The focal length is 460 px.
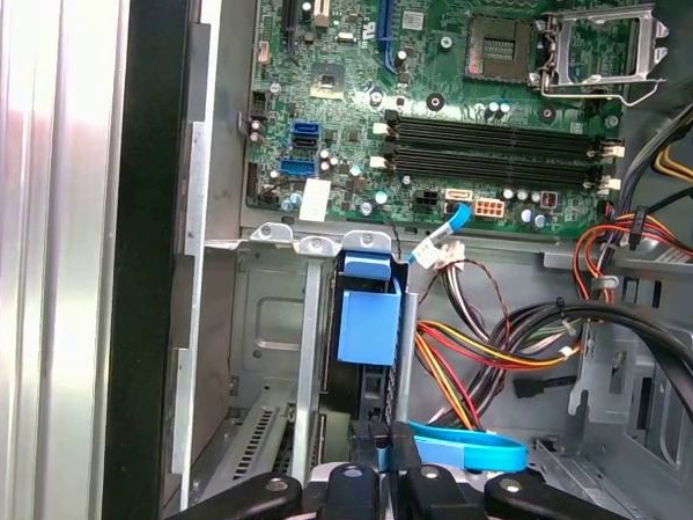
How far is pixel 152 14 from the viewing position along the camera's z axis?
0.471ft

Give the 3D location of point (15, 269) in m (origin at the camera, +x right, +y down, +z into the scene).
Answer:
(-0.235, 0.007, 0.325)

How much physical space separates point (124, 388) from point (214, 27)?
0.123 meters

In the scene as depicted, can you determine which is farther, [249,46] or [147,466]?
[249,46]

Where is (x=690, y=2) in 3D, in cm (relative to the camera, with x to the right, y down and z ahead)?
(19.6, -14.7, 25.7)

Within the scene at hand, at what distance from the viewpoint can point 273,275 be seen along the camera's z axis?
1.050ft

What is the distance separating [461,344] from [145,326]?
0.168 metres

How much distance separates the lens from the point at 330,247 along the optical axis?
164 mm

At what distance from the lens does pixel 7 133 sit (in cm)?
31.9

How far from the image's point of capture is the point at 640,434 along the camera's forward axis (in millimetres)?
314

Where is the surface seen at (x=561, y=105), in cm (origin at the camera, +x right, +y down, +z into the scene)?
(14.3, -10.2, 30.0)

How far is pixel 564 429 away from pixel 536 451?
31mm

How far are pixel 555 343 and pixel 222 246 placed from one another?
0.236 metres

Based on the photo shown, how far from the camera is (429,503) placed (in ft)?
0.308

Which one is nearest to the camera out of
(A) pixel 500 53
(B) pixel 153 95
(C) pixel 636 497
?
(B) pixel 153 95

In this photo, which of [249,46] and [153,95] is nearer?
[153,95]

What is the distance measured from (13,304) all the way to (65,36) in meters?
0.191

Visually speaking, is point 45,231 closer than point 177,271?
No

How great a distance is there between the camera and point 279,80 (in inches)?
11.78

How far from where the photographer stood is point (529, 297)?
31.7 cm

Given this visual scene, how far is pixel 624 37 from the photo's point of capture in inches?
11.49

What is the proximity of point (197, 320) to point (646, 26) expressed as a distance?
0.308 metres

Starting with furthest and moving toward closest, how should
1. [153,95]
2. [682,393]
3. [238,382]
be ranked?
1. [238,382]
2. [682,393]
3. [153,95]
